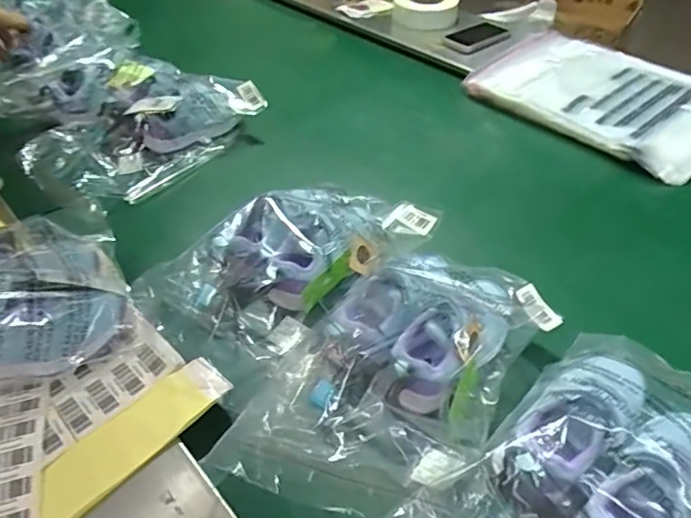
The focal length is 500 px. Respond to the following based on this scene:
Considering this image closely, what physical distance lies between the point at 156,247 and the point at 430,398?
45.7cm

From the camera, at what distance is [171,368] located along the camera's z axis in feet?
1.540

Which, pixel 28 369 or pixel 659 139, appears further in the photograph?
pixel 659 139

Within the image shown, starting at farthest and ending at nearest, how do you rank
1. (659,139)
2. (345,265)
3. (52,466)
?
(659,139) > (345,265) > (52,466)

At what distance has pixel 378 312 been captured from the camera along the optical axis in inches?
19.40

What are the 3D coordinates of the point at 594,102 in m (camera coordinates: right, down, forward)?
(0.412, -0.259, 0.834)

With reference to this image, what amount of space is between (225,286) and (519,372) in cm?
31.4

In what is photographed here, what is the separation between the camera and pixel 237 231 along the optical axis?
565mm

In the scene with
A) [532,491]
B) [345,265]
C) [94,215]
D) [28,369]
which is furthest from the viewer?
[94,215]

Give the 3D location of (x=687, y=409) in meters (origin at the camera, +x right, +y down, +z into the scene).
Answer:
(0.278, 0.122, 0.409)

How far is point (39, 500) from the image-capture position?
0.389m

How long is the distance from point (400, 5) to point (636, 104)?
539 millimetres

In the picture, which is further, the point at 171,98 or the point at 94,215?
the point at 171,98

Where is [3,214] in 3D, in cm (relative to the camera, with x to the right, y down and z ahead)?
(-44.4, -5.8, 65.3)

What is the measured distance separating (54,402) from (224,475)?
6.77 inches

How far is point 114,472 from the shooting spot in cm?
40.6

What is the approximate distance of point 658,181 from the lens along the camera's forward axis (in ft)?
2.379

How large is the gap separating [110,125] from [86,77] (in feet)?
0.435

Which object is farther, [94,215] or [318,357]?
[94,215]

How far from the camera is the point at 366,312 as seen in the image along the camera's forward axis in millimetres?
499

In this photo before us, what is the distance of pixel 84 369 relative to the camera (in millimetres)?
470

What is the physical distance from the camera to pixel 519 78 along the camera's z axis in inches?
34.78

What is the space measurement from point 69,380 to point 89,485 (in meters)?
0.108
